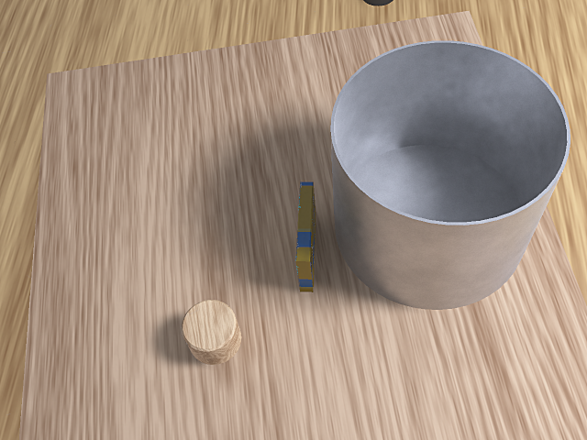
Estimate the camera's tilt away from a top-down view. 32 deg
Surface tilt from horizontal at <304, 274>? 90 deg
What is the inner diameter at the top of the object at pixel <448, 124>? 5.9 inches
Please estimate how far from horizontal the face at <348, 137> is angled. 90 deg
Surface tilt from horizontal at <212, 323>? 0 deg
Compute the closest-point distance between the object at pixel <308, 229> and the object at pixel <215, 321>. 2.1 inches
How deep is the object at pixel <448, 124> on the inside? 4.7 inches
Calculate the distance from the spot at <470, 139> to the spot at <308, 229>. 6.6 inches
